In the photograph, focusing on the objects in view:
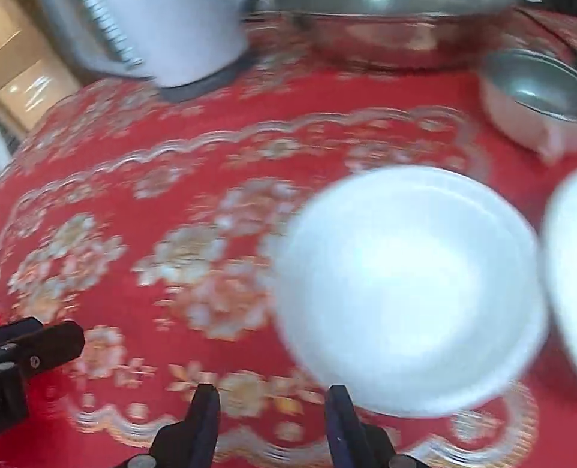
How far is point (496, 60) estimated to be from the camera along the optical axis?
0.821 feet

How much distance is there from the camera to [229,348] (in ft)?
0.700

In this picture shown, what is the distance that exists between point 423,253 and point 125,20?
14.97 inches

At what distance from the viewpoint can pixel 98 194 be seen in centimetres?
35.7

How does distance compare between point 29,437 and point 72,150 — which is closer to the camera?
point 29,437

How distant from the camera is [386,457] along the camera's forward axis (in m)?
0.076

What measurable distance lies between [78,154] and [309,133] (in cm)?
32.2

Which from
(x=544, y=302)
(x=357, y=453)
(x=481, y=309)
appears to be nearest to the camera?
(x=357, y=453)

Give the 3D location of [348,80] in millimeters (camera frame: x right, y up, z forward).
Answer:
(60, 155, 346)

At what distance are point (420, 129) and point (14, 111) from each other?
4.351 feet

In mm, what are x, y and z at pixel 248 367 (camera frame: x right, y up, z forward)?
(-23, -77, 203)

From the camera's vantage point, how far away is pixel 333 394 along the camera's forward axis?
0.106 m

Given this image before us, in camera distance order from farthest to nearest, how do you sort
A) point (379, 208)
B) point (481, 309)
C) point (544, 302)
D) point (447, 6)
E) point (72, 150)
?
point (72, 150), point (447, 6), point (379, 208), point (481, 309), point (544, 302)

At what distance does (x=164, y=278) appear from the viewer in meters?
0.260

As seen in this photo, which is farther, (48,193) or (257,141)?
(48,193)

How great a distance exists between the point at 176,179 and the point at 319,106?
0.478 ft

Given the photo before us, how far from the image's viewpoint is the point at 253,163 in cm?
30.6

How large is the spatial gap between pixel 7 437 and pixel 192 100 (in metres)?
0.402

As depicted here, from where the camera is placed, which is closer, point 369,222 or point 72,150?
point 369,222

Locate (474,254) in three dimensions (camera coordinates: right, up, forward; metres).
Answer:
(0.104, -0.008, 0.188)

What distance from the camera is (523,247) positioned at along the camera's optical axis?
0.156 m

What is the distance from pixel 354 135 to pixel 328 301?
6.30 inches

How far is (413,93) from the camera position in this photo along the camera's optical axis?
311 millimetres
